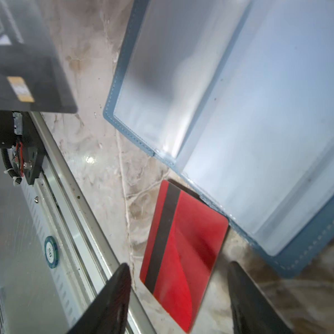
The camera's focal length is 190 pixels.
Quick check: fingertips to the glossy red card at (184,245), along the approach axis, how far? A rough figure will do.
1 inch
